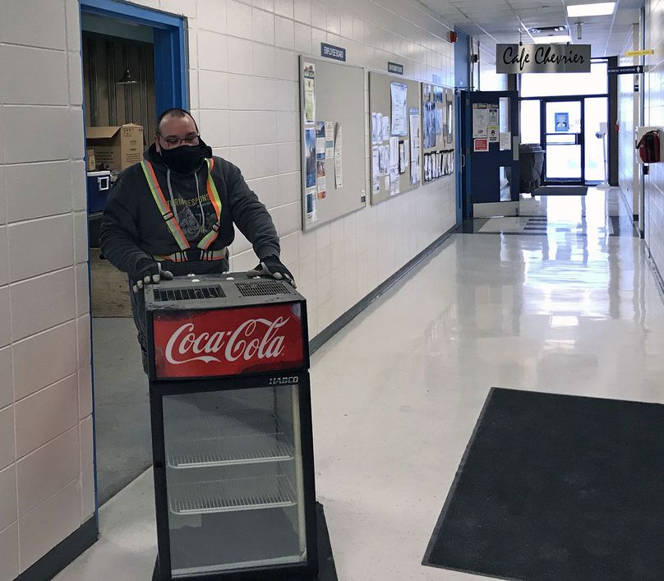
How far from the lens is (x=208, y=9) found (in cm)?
423

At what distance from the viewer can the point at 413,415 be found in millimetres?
4547

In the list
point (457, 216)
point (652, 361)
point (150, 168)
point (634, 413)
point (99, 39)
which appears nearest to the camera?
point (150, 168)

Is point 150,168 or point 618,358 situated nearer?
point 150,168

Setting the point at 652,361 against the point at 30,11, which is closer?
the point at 30,11

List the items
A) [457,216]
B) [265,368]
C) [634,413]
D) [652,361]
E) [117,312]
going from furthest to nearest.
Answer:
[457,216]
[117,312]
[652,361]
[634,413]
[265,368]

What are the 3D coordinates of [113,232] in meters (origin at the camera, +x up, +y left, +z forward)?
(0.22, 0.83, 3.17)

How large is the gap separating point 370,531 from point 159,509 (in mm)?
946

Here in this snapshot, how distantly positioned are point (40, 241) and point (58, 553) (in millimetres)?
1109

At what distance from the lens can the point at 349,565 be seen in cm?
299

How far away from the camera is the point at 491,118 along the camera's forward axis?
529 inches

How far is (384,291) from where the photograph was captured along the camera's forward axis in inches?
315

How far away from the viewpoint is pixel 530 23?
12016 mm

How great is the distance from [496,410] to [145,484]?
76.9 inches

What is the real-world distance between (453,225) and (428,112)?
273 centimetres

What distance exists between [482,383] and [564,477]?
1.42 metres

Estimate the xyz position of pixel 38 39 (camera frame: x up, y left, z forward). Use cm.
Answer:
(82, 96, 275)

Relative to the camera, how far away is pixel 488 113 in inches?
528

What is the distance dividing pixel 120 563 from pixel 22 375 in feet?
2.63

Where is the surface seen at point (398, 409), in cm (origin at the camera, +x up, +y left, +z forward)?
(-66, -37, 464)

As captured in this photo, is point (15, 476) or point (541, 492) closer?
point (15, 476)

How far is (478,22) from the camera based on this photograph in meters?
11.8

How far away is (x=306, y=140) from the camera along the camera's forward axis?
5656mm
